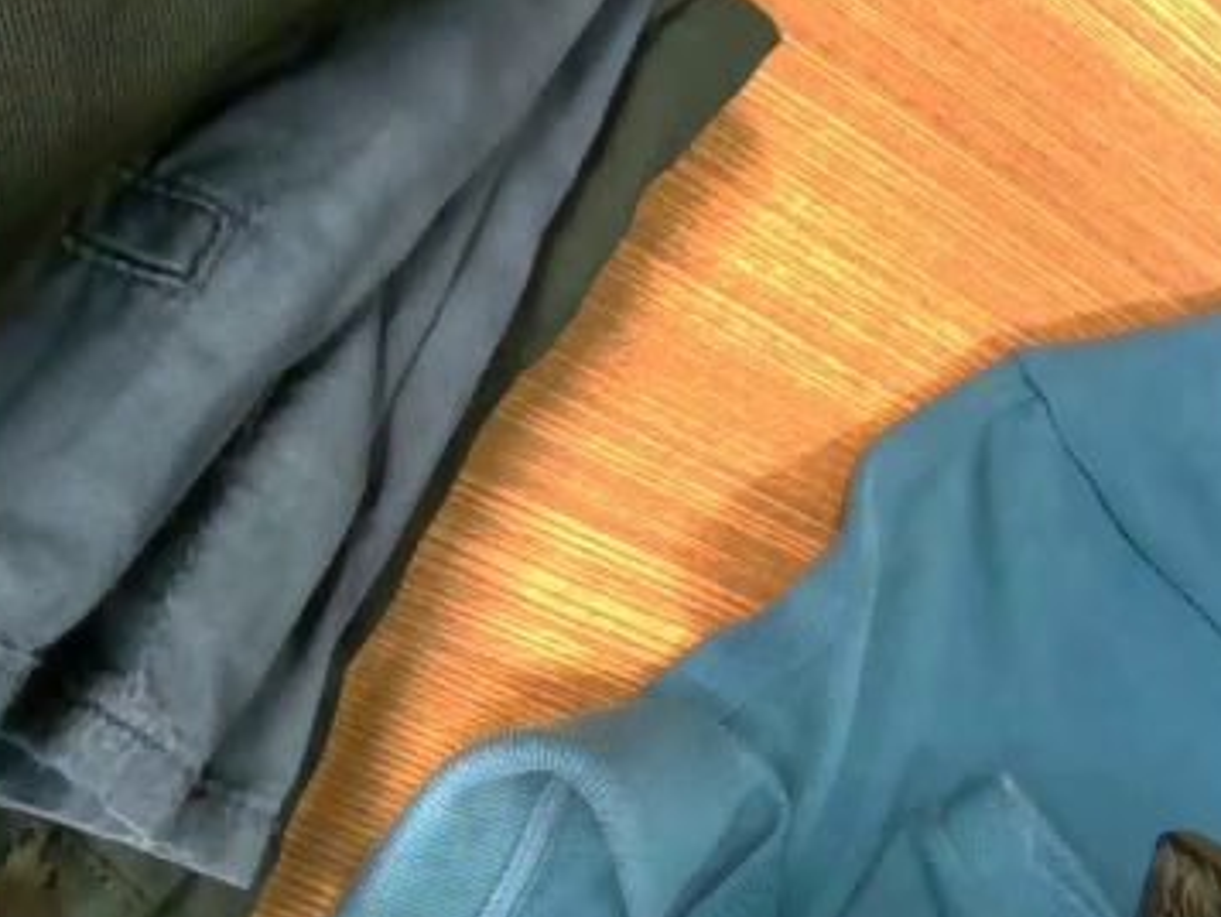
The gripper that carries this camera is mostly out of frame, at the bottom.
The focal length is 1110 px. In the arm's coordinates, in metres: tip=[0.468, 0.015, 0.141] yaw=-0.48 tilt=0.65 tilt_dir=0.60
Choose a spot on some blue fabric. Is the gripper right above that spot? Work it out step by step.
Blue fabric: pixel (1205, 600)
Going straight down, the gripper lands at: (363, 722)
Gap right in the image ≈ 0.232 m
Gap up in the image ≈ 0.028 m
Image right, in the arm's axes = (cos(yaw), sin(yaw)) = (cos(-0.48), sin(-0.48)) = (0.887, -0.462)
Image up, in the arm's axes = (-sin(yaw), cos(yaw)) = (0.462, 0.887)
Move = gap right × image right + gap up × image up = 0.232 × (0.887, -0.462) + 0.028 × (0.462, 0.887) = (0.219, -0.082) m
Target = tip + move = (0.468, 0.015) + (0.219, -0.082) = (0.687, -0.067) m
Distance to move = √(0.219² + (-0.082)²) = 0.234 m
Lined up (within 0.02 m)? 0.234 ≥ 0.02, so no
